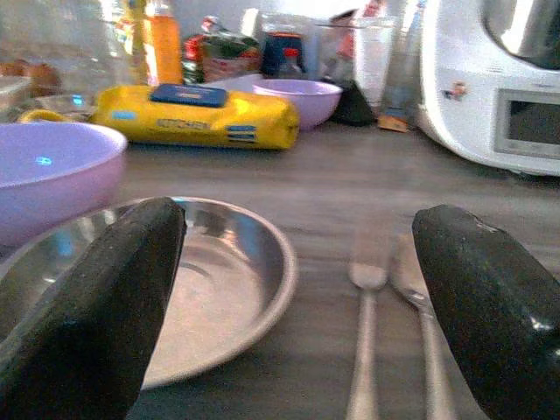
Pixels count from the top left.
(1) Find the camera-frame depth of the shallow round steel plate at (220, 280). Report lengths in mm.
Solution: 208 millimetres
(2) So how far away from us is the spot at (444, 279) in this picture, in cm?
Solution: 8.1 centimetres
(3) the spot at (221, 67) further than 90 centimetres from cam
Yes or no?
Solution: No
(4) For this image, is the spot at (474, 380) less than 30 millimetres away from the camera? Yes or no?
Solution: No
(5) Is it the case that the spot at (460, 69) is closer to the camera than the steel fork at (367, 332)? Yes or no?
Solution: No
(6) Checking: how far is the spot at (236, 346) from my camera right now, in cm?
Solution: 14.2 centimetres
